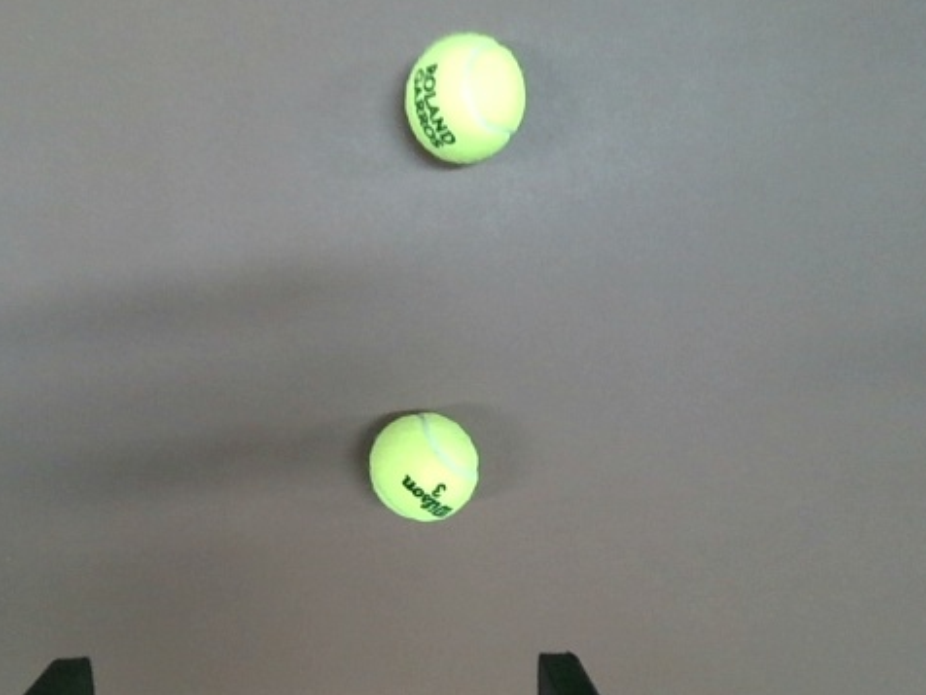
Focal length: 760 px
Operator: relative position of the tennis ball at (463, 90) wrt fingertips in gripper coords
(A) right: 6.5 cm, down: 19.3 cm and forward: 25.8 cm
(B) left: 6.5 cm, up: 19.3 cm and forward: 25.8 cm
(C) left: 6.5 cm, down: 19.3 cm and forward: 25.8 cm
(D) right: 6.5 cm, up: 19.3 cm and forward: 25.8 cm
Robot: D
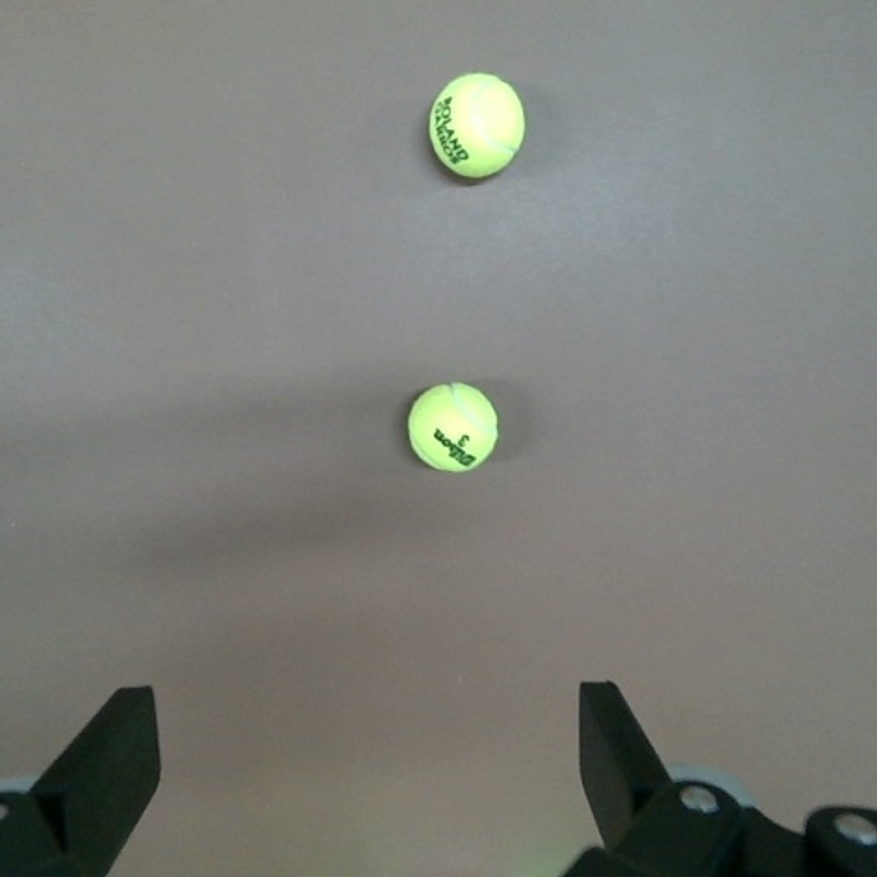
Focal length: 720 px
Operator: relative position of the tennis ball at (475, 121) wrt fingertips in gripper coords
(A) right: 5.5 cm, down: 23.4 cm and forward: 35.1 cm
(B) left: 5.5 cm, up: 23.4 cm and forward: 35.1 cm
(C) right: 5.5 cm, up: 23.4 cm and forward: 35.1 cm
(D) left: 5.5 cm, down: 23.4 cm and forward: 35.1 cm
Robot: C
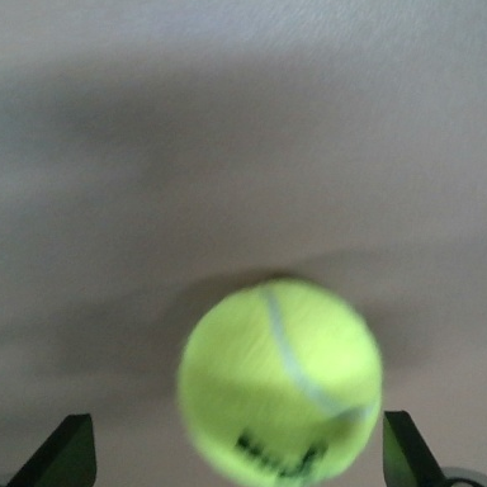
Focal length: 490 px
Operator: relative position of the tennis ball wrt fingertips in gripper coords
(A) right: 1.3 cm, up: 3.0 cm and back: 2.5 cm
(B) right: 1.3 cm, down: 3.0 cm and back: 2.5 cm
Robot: A
